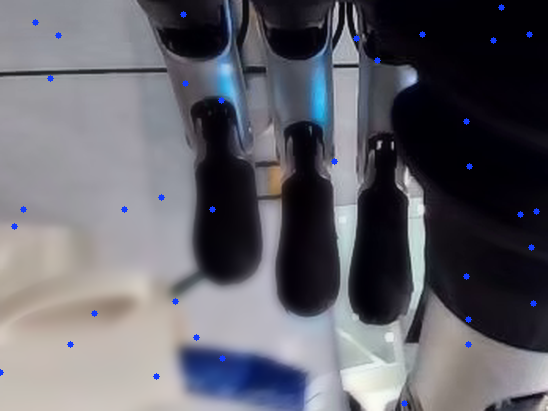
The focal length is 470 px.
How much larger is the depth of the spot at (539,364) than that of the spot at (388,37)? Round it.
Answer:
2 inches
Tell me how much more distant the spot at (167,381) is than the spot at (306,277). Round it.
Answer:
5 inches
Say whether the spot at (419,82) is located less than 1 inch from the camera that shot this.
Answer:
nope
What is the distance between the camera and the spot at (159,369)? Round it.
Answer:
10 inches
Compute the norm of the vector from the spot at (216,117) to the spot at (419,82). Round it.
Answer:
2 inches
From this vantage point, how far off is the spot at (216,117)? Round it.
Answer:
5 inches
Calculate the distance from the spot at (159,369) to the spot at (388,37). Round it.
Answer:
9 inches
